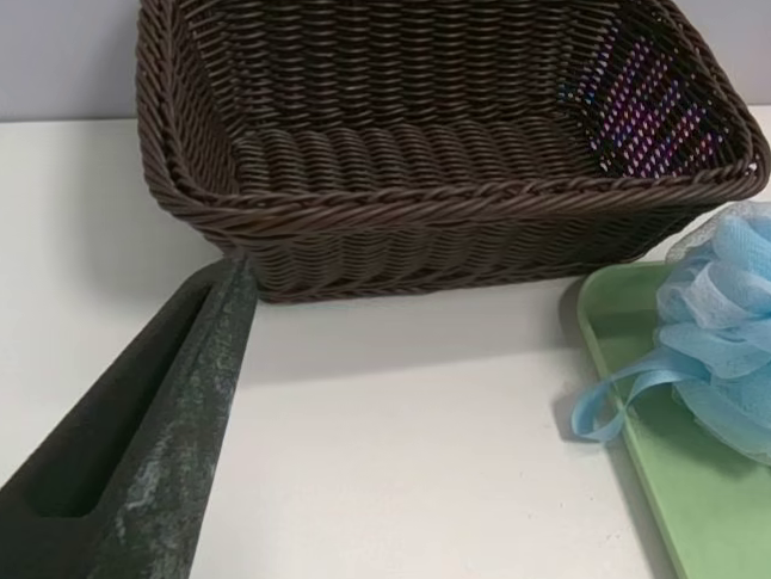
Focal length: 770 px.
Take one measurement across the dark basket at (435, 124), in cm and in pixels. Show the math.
Actual size ≈ 29.3 cm
Opposite edges: (140, 135), (743, 103)
Apparent size = sqrt((743 - 140)^2 + (135 - 103)^2) = 604 px
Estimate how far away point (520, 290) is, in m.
0.433
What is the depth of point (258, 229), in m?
0.310
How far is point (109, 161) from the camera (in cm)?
45.3
